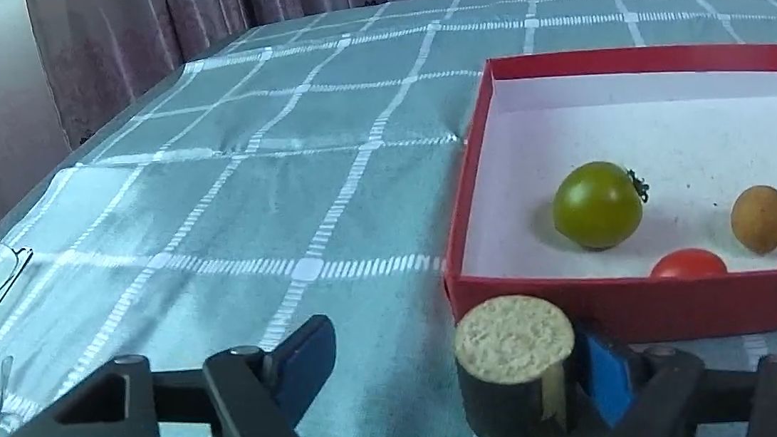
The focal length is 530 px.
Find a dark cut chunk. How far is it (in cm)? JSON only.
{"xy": [516, 389], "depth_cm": 12.8}
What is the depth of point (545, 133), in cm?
28.9
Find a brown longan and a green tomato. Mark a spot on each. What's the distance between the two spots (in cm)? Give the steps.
Brown longan: at (760, 219), depth: about 17.7 cm
Green tomato: at (598, 204), depth: about 19.2 cm
Difference across the image: about 6.2 cm
Depth difference = 19.2 - 17.7 = 1.5 cm
Distance = sqrt(difference across the image^2 + depth difference^2) = sqrt(6.2^2 + 1.5^2) = 6.4 cm
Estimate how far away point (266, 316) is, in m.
0.206
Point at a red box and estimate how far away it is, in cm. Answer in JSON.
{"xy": [680, 314], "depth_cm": 15.3}
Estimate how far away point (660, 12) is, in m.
0.449
